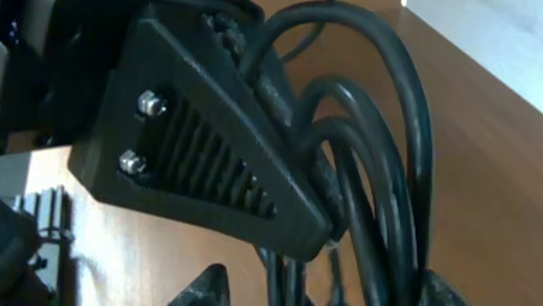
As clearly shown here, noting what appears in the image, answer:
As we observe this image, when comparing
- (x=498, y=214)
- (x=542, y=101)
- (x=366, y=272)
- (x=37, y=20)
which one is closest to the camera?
(x=366, y=272)

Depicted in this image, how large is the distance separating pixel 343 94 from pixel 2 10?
0.294 ft

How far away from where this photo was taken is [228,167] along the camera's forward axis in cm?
13.5

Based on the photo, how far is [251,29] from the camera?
155 millimetres

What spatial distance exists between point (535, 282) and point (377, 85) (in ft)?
1.459

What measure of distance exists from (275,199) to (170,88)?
0.143ft

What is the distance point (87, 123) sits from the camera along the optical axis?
0.153 m

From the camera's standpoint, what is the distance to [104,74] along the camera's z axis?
0.465ft

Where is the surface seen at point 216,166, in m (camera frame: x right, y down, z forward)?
(-0.016, 0.004, 0.137)

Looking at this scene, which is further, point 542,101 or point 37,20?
point 542,101

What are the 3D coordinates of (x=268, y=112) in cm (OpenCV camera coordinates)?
(0.0, -1.2, 13.8)

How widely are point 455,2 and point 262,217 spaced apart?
89.9 centimetres

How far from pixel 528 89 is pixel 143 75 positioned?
783 mm

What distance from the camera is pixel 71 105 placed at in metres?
0.145

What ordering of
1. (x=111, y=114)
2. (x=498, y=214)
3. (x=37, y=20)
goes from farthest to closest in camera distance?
(x=498, y=214) → (x=111, y=114) → (x=37, y=20)

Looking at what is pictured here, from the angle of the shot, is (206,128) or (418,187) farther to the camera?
(206,128)

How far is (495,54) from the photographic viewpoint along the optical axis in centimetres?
80.7

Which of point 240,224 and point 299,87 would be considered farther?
point 299,87

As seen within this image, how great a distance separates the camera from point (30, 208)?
664 mm

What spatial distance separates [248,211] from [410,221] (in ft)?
0.182

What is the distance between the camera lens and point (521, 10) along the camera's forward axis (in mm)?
714

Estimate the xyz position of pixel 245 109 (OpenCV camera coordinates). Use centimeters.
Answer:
(-0.7, -1.2, 12.9)

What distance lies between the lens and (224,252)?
594 mm
